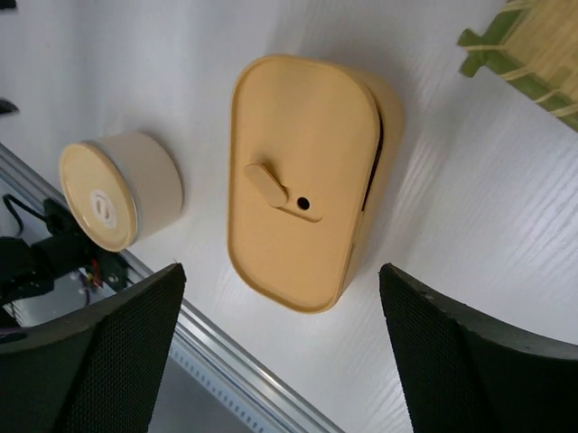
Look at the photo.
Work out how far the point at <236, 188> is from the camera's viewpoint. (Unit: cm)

approximately 28 centimetres

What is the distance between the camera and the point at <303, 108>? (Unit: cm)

approximately 22 centimetres

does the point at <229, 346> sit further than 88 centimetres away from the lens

no

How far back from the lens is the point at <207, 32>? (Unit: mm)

approximately 292 millimetres

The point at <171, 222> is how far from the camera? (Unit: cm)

approximately 40 centimetres

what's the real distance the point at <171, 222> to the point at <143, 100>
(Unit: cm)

approximately 13 centimetres

